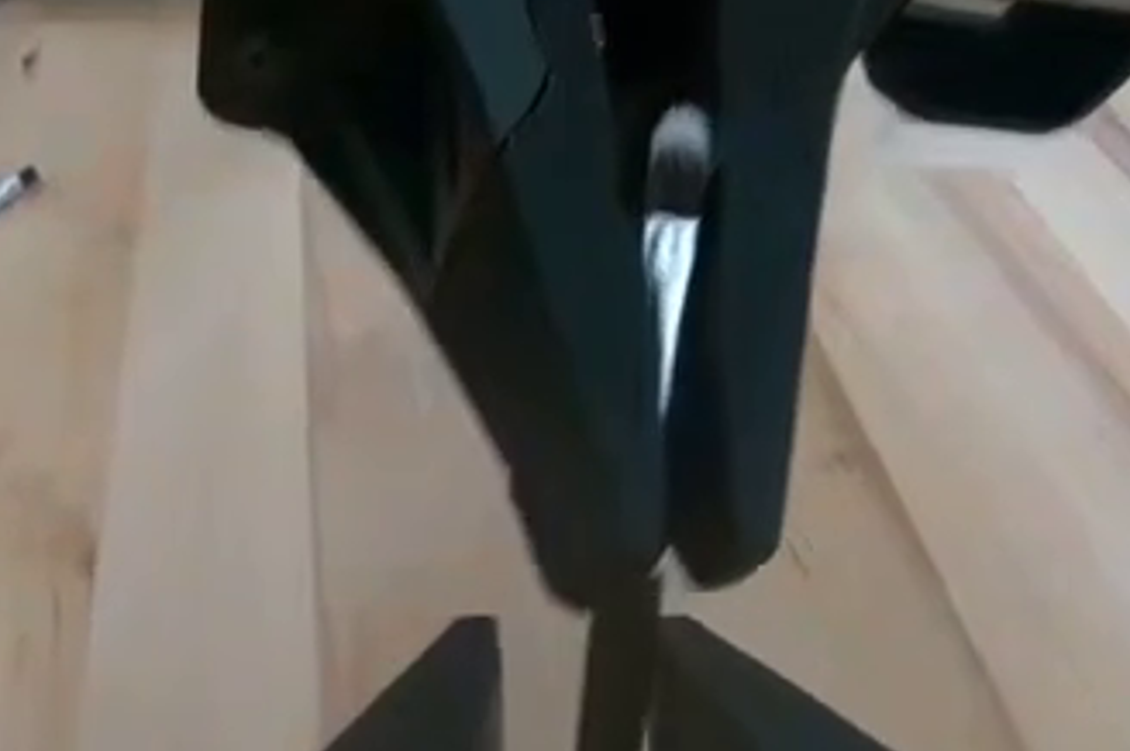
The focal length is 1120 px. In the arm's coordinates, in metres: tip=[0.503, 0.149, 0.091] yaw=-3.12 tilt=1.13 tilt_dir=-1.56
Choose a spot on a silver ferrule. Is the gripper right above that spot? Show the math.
Silver ferrule: pixel (673, 229)
Spot straight below the gripper: (581, 663)
Offset right in the picture ≈ 0.005 m
Offset up in the picture ≈ 0.020 m
Picture right, in the arm's axes = (cos(yaw), sin(yaw)) = (cos(-3.12), sin(-3.12)) = (-1.000, -0.022)
Picture up, in the arm's axes = (-sin(yaw), cos(yaw)) = (0.022, -1.000)
Move = offset right * picture right + offset up * picture up = 0.005 * (-1.000, -0.022) + 0.020 * (0.022, -1.000) = (-0.005, -0.020) m
Goal = tip + move = (0.503, 0.149) + (-0.005, -0.020) = (0.498, 0.129) m
Distance to move = sqrt((-0.005)^2 + (-0.020)^2) = 0.021 m
Lined up (within 0.02 m)? 0.021 >= 0.02, so no
